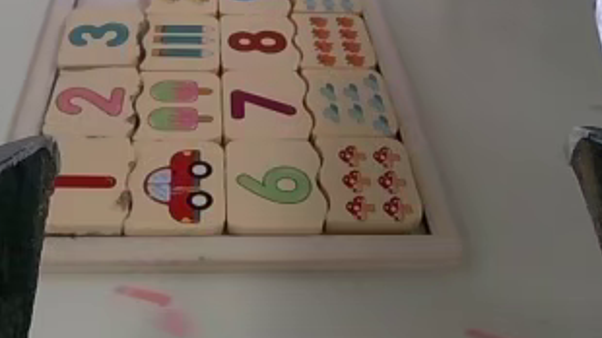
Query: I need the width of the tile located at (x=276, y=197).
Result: 2.7 centimeters.
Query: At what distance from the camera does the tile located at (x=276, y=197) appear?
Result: 22.0 centimeters.
